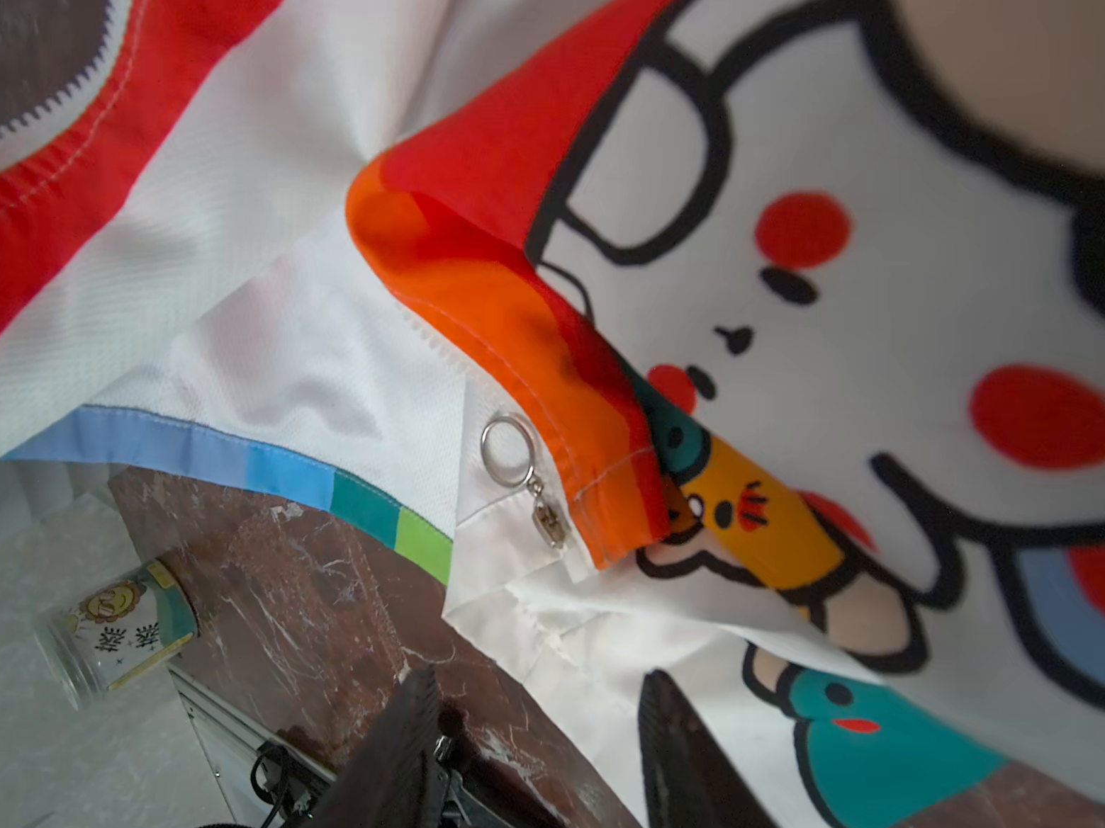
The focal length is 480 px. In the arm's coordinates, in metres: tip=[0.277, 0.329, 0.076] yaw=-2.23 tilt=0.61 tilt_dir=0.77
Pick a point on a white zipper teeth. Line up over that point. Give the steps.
White zipper teeth: at (8, 143)
Where the gripper would land: (611, 577)
Error right in the image ≈ -0.145 m
Error up in the image ≈ 0.097 m
Image right, in the arm's axes = (cos(yaw), sin(yaw)) = (cos(-2.23), sin(-2.23)) = (-0.612, -0.790)
Image up, in the arm's axes = (-sin(yaw), cos(yaw)) = (0.790, -0.612)
Move = error right * image right + error up * image up = -0.145 * (-0.612, -0.790) + 0.097 * (0.790, -0.612) = (0.165, 0.055) m
New position = tip + move = (0.277, 0.329) + (0.165, 0.055) = (0.442, 0.384) m
Distance to move = sqrt(0.165^2 + 0.055^2) = 0.174 m
Lined up before moving (within 0.02 m)? 0.174 >= 0.02, so no
